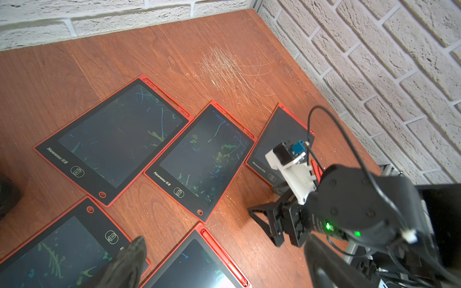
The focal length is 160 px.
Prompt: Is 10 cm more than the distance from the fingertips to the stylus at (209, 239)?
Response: No

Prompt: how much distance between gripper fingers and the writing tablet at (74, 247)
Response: 26.8 cm in a straight line.

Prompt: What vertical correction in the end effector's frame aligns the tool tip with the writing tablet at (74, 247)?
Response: You'd move 13.4 cm down.

